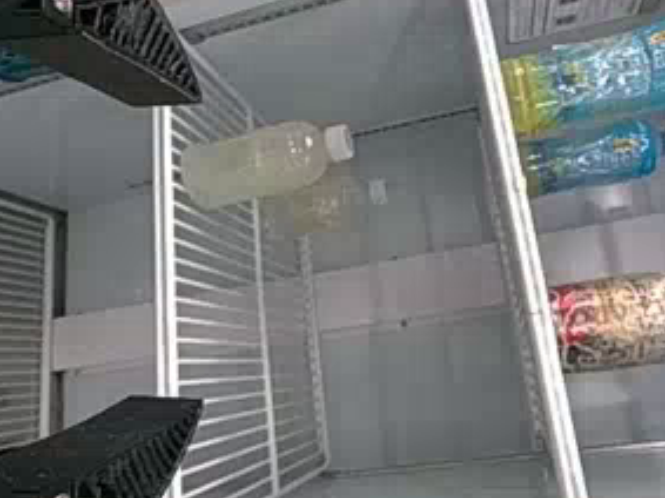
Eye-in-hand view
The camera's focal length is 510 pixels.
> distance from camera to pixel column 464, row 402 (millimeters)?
662 mm.
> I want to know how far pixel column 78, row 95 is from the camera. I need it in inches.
24.1 in.
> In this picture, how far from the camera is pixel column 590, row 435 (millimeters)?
600 mm.
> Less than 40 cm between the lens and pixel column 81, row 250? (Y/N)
N.
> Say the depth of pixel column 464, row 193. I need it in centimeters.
71.5 cm.
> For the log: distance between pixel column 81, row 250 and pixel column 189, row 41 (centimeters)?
53.4 cm.
